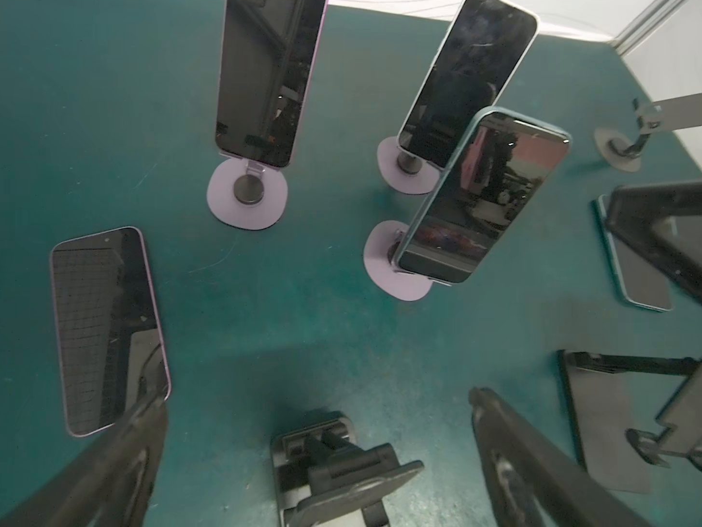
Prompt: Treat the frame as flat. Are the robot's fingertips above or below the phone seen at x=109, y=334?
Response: In the frame, the robot's fingertips are below the phone seen at x=109, y=334.

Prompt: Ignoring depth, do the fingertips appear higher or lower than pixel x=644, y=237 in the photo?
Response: The fingertips are lower in the photo.

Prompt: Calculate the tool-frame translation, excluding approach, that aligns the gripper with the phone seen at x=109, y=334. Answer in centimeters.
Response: Move 16.7 cm left and 10.2 cm down.

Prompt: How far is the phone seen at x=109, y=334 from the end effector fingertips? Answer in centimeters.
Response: Something like 23.7 cm.

